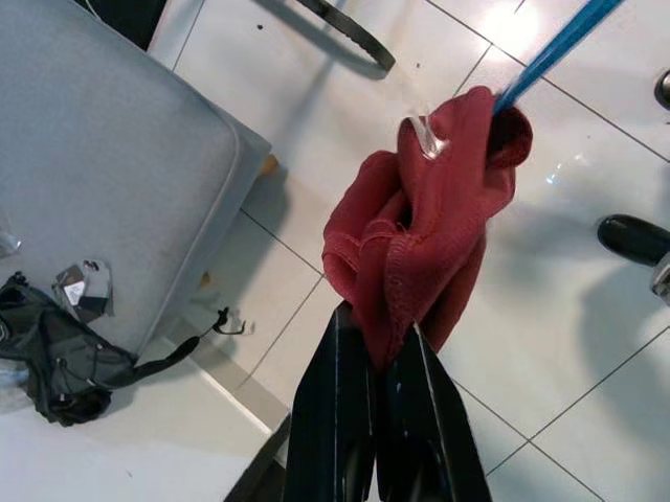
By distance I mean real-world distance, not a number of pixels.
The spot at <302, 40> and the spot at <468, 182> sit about 90 centimeters from each other.
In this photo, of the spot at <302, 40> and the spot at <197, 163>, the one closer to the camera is the spot at <197, 163>.
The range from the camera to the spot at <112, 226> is 68 centimeters.
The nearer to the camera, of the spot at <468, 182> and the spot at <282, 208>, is the spot at <468, 182>.
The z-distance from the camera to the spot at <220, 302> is 111 centimeters.
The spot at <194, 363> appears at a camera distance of 105 centimeters.
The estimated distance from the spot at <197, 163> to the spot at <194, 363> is 61 centimeters.
